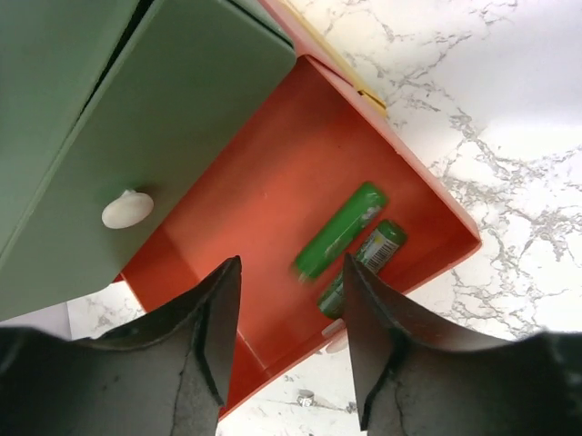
Q1. Give the 3D distance separating the spot at 112,30 and the white knob at 126,208.
A1. 7.3 centimetres

Q2. How far is the white knob at 126,208 from me, looking through this camera?
A2. 14.8 centimetres

Q3. Tell me how far into the scene the spot at 157,304 sits, measured from the camera.
A3. 23.8 centimetres

Q4. In the actual world, the spot at 260,330 is how far from the spot at 436,318?
A4. 19.6 centimetres

Q5. What is the depth separation between the spot at 436,318 and the spot at 349,194, the farther of the two?
A5. 13.6 centimetres

